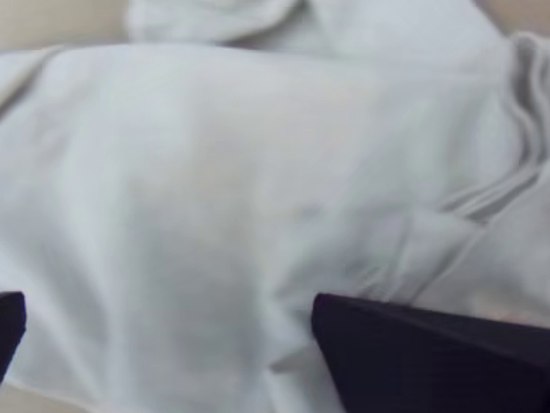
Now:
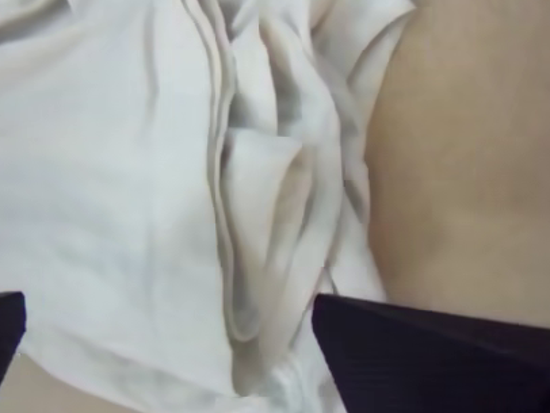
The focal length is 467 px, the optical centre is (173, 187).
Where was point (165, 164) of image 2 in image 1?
out of view
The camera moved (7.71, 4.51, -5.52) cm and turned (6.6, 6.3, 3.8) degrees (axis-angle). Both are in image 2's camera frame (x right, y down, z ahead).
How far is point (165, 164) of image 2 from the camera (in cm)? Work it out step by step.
Match in image 1: out of view, so can't triangulate
Estimated depth ≈ 13.1 cm
